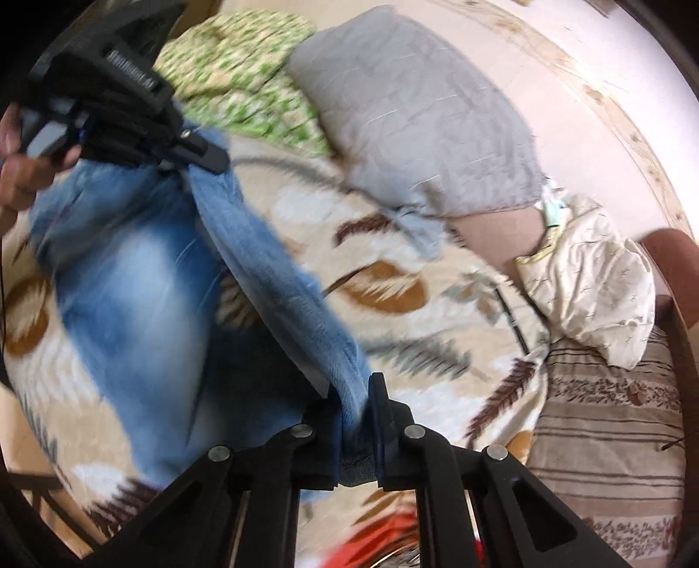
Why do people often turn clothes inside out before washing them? To help keep colours from fading
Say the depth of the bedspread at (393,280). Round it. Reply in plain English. Seen from the camera, the bedspread at (393,280) lies at a depth of 36 centimetres.
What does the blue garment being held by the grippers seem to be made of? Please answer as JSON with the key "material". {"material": "denim"}
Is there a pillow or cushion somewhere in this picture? Yes, there is a pillow in the picture.
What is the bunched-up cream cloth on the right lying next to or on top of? The cream cloth is lying at the top of the brown striped cover.
